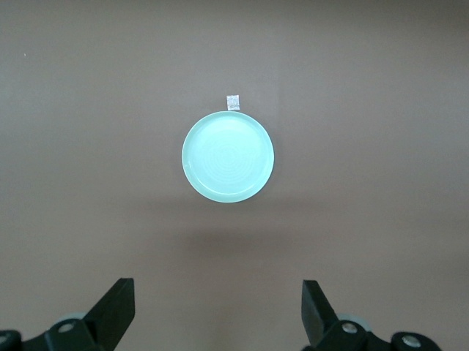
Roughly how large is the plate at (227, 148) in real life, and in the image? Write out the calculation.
Actual size ≈ 18.6 cm
Opposite edges: (227, 111), (227, 202)
Apparent size = 202 − 111 = 91 px
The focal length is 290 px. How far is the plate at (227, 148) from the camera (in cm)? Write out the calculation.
Distance = focal length × actual size ÷ apparent size = 290 × 18.6 ÷ 91 = 59.3 cm
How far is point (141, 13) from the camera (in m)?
0.555
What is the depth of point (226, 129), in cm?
58.2
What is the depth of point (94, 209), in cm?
61.0
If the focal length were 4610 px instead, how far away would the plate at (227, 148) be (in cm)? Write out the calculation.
Distance = focal length × actual size ÷ apparent size = 4610 × 18.6 ÷ 91 = 942.3 cm
